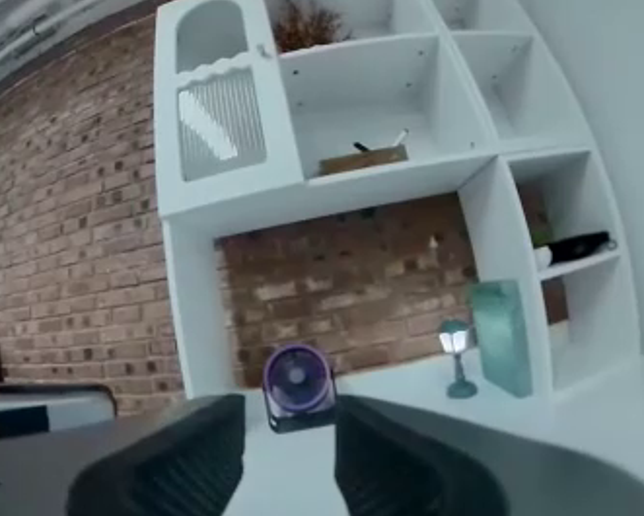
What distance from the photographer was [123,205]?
851 millimetres

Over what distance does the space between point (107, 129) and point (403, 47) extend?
1.045 m

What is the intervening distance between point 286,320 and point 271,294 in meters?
0.084

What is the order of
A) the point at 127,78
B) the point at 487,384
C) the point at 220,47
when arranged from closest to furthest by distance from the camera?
the point at 220,47
the point at 487,384
the point at 127,78

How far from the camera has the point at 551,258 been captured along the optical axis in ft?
1.881

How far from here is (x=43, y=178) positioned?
34.13 inches

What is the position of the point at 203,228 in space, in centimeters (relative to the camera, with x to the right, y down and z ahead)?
(-28.4, -6.9, 66.6)

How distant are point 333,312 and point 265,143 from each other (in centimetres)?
49.1

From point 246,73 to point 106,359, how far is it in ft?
3.146

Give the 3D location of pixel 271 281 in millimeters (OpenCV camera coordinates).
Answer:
(-144, 68, 830)

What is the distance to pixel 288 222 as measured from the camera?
790 mm

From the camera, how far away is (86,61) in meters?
0.930

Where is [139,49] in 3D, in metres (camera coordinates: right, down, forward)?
(-0.747, -0.879, 0.927)

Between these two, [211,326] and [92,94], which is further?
[92,94]

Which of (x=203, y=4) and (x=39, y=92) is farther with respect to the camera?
(x=39, y=92)

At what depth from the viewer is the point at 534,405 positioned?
499mm

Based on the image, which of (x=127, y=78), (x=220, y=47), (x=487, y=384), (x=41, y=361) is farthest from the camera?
(x=127, y=78)

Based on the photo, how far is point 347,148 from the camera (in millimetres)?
802

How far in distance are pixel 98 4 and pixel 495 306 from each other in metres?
2.010

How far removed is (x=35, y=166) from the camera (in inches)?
34.37

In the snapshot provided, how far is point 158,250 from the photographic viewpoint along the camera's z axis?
835 mm

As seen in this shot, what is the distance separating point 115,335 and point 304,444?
2.279ft

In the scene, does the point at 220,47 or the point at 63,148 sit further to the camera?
the point at 63,148
